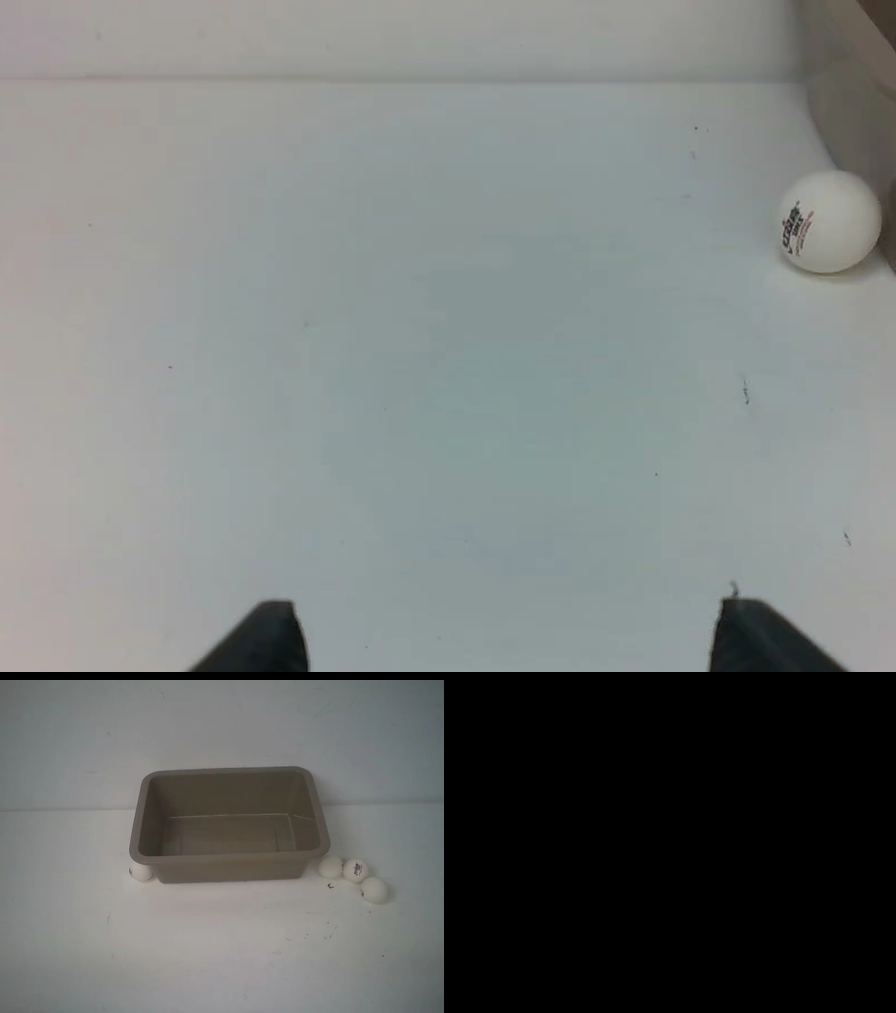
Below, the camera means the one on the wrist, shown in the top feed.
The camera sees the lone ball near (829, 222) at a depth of 39cm.
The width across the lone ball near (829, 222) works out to 4cm.
